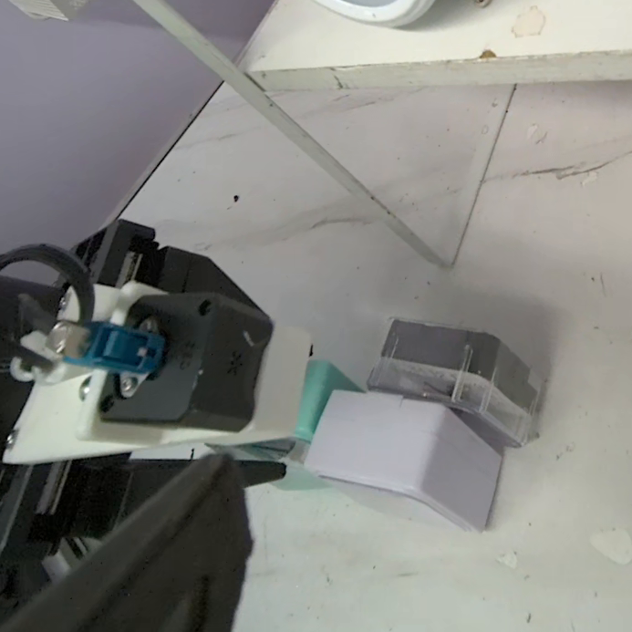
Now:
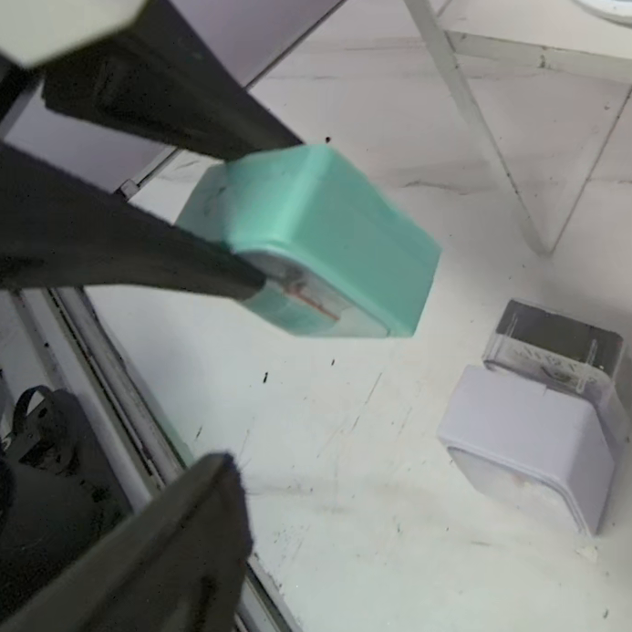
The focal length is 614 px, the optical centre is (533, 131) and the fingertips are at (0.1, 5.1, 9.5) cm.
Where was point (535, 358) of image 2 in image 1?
[419, 375]
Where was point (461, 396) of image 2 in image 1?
[327, 427]
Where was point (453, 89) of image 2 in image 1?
[283, 128]
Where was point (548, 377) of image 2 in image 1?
[431, 390]
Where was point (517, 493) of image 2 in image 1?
[412, 512]
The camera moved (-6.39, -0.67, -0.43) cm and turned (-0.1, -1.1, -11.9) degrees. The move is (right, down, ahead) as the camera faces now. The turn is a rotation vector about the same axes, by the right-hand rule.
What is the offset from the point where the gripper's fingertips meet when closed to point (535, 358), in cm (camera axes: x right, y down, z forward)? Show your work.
In image 1: (419, 375)
Lens distortion: small
With the camera's turn undone = (419, 375) rotated by (0.1, 1.1, 11.9) degrees = (384, 345)
Parallax in x = 384 - 535 = -151 px
Pixels from centre = 384 - 533 = -149 px
Depth = (focal length * move right - pixels from centre * move ahead) / parallax = (614 * (-6.39) - (-149) * (-0.43)) / (-151) = (-3923.46 - 64.07) / (-151) = -3987.53 / (-151) = 26.4 cm
Right of the camera: about 0.1 cm
Down from the camera: about 9.1 cm
Offset = (right, down, depth) - fingertips = (0.1, 9.1, 26.4) - (0.1, 5.1, 9.5) = (0.0, 4.0, 16.9) cm
Would closing now pinch that exact spot? no
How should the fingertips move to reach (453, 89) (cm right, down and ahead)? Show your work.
In image 1: (283, 128)
Lens distortion: small
With the camera's turn undone = (283, 128) rotated by (0.1, 1.1, 11.9) degrees = (303, 77)
Parallax in x = 303 - 453 = -150 px
Pixels from centre = 303 - 533 = -230 px
Depth = (focal length * move right - pixels from centre * move ahead) / parallax = (614 * (-6.39) - (-230) * (-0.43)) / (-150) = (-3923.46 - 98.9) / (-150) = -4022.36 / (-150) = 26.8 cm
Right of the camera = (x - centre x) * depth / focal length = (453 - 533) * 26.8 / 614 = -3.5 cm
Down from the camera = (y - centre y) * depth / focal length = (89 - 131) * 26.8 / 614 = -1.8 cm
Offset = (right, down, depth) - fingertips = (-3.5, -1.8, 26.8) - (0.1, 5.1, 9.5) = (-3.6, -6.9, 17.3) cm
Would closing now pinch that exact spot? no
